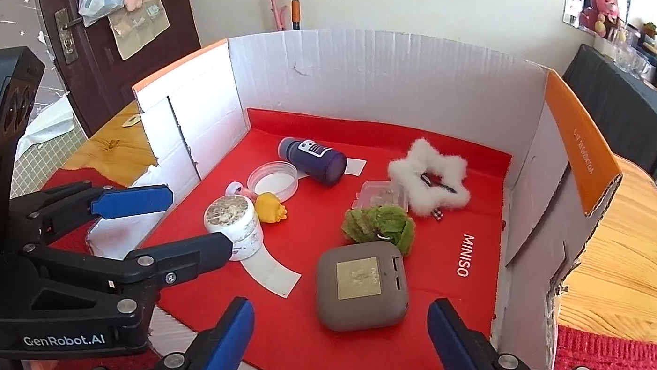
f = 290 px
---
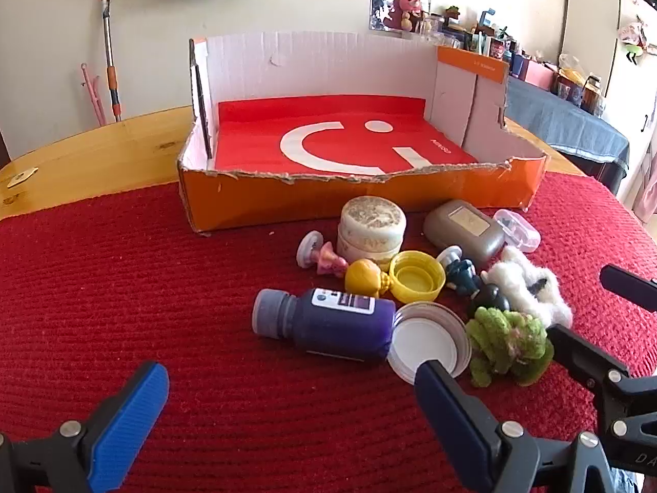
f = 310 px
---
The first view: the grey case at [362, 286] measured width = 4.7 cm
